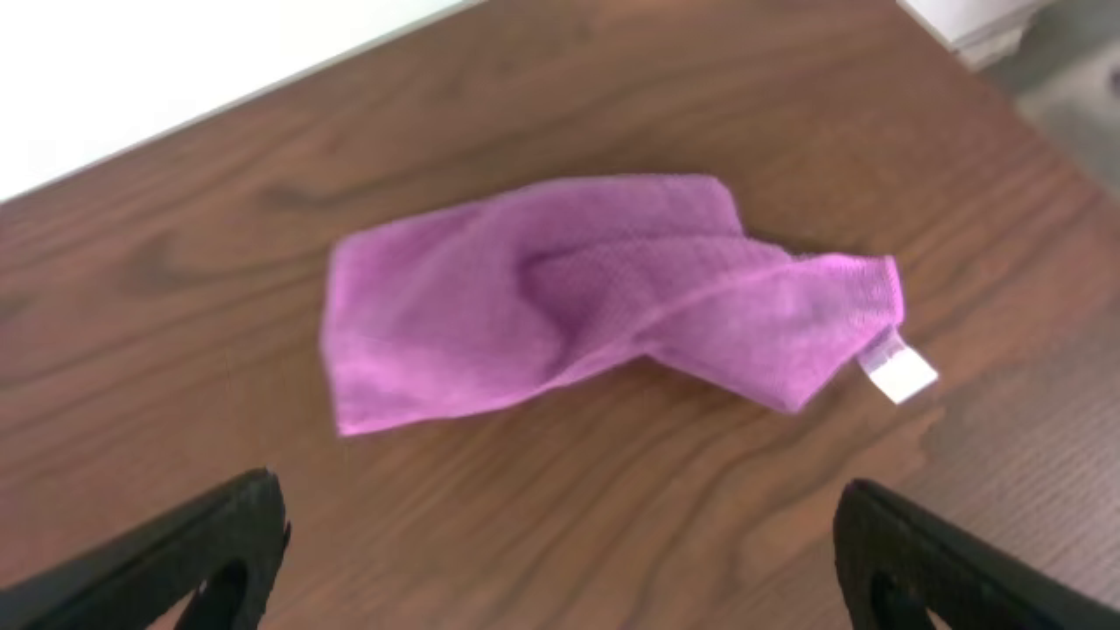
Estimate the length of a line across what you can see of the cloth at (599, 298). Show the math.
Real size ≈ 26.7 cm
Opposite edges: (326, 314), (899, 282)
Size in the image = sqrt((899 - 326)^2 + (314 - 282)^2) = 574 px
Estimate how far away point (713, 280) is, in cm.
23.1
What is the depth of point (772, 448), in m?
0.25
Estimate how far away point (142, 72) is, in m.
0.30
